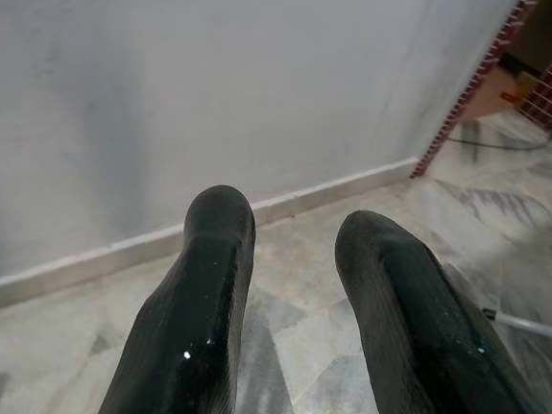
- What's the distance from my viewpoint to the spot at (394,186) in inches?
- The z-distance from the camera to the spot at (394,186) is 50.5 inches.
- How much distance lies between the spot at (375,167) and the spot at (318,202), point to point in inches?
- The straight-line distance between the spot at (375,167) and the spot at (318,202) is 8.7 inches.
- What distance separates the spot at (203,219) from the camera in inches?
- Judging by eye, the spot at (203,219) is 3.5 inches from the camera.
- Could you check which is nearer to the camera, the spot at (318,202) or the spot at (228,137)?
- Checking the spot at (318,202) against the spot at (228,137), the one with less depth is the spot at (228,137).
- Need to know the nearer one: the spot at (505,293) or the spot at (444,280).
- Depth-wise, of the spot at (505,293) and the spot at (444,280), the nearer is the spot at (444,280).
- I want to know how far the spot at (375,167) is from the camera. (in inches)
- The spot at (375,167) appears at a camera distance of 47.0 inches.
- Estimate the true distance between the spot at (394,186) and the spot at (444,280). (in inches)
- The vector from the spot at (394,186) to the spot at (444,280) has a length of 49.9 inches.
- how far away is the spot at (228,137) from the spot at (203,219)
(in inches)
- distance from the spot at (203,219) to the spot at (228,137) is roughly 28.4 inches
